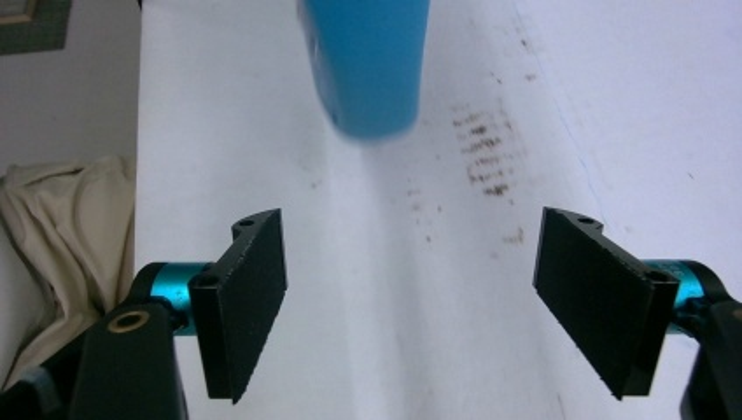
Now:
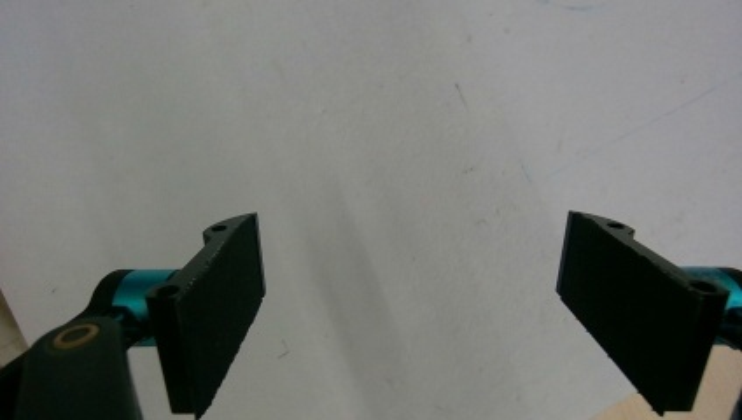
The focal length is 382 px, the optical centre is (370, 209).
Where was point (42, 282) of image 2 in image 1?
out of view
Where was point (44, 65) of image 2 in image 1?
hidden
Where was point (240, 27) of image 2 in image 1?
[377, 296]
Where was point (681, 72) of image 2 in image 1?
out of view
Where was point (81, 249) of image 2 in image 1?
out of view
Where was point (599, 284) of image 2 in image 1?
on the gripper
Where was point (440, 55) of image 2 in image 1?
[546, 362]
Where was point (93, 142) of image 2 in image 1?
hidden
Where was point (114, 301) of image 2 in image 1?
on the gripper
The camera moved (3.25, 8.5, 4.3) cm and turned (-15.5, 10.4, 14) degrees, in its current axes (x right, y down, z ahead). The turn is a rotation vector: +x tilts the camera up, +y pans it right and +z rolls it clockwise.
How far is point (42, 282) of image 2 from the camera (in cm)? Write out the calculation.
In image 1: out of view, so can't triangulate
Estimated depth ≈ 17.4 cm
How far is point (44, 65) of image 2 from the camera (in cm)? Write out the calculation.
In image 1: hidden, so can't triangulate
Estimated depth ≈ 18.1 cm
